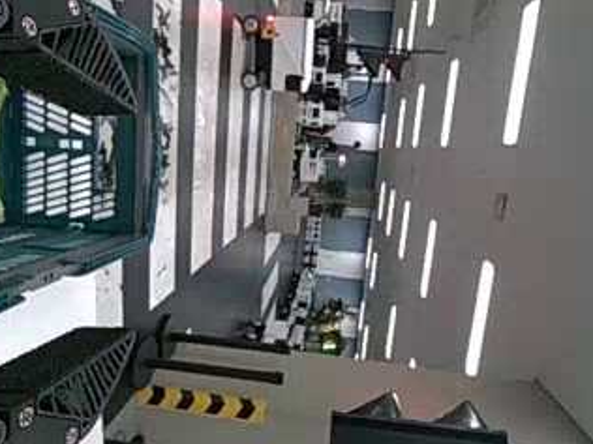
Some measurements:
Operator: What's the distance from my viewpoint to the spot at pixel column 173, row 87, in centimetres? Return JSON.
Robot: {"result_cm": 257.9}
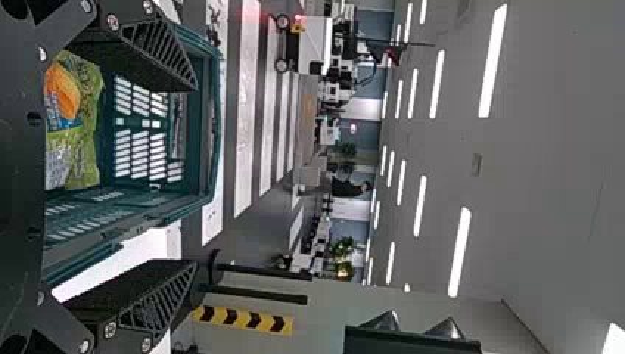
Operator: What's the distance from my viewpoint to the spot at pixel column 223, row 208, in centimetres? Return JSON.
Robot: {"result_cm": 295.9}
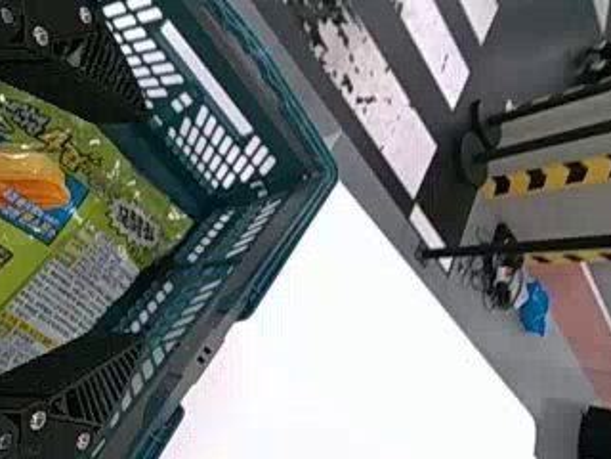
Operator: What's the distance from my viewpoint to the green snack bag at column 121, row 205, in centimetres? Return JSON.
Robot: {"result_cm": 30.4}
